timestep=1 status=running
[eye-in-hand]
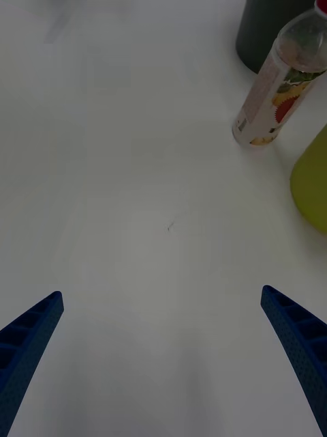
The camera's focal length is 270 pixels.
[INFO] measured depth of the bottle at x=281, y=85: 30.7 cm.
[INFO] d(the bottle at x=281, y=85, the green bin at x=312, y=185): 13.0 cm.
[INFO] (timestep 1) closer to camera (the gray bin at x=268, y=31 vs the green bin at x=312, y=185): The green bin.
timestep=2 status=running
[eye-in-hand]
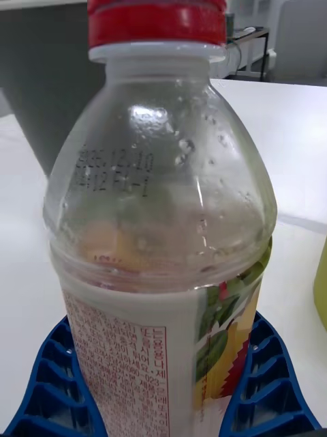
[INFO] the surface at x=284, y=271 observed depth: 27.3 cm.
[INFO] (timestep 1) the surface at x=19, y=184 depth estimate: 34.6 cm.
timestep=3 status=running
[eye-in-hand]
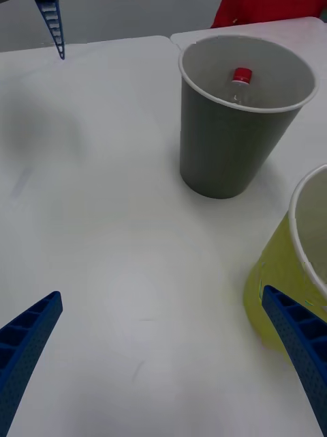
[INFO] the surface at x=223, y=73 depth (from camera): 48.8 cm.
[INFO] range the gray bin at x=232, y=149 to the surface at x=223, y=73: 17.7 cm.
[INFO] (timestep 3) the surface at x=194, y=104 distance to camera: 38.9 cm.
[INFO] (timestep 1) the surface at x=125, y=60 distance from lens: 45.0 cm.
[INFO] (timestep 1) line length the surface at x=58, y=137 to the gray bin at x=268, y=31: 35.9 cm.
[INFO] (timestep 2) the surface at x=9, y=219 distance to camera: 37.9 cm.
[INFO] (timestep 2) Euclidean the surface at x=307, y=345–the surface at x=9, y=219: 38.6 cm.
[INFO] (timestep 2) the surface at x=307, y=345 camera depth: 21.4 cm.
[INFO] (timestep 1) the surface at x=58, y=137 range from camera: 37.9 cm.
